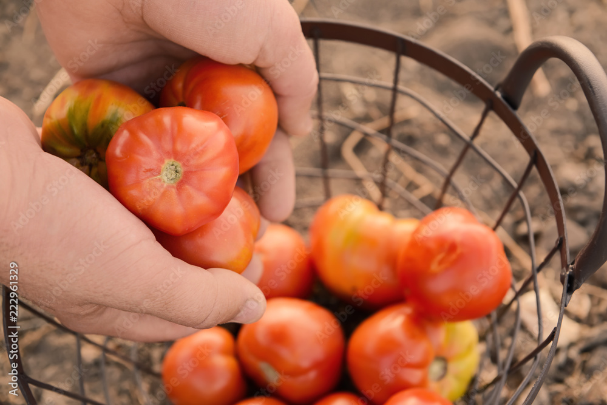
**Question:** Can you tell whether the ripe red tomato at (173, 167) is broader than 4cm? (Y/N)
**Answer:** Y

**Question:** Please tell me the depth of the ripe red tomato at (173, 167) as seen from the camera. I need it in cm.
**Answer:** roughly 30.8cm

